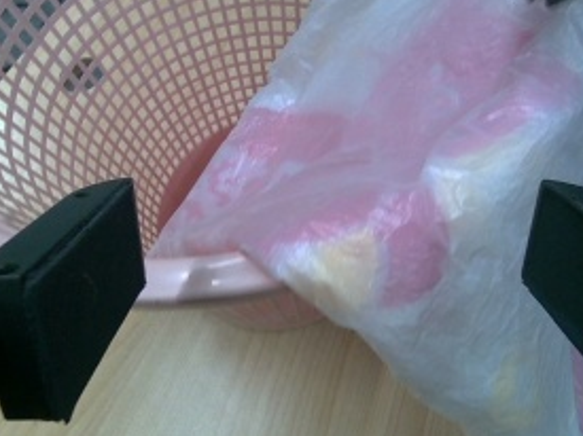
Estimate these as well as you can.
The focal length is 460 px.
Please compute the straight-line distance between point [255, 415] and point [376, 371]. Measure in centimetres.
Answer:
A straight line from point [255, 415] to point [376, 371] would be 9.5 cm long.
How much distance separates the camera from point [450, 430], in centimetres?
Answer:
Point [450, 430] is at a depth of 32.5 cm.
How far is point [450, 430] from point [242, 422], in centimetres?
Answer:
The direct distance between point [450, 430] and point [242, 422] works out to 14.9 cm.
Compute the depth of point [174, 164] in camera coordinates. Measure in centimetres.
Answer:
The depth at point [174, 164] is 35.4 cm.
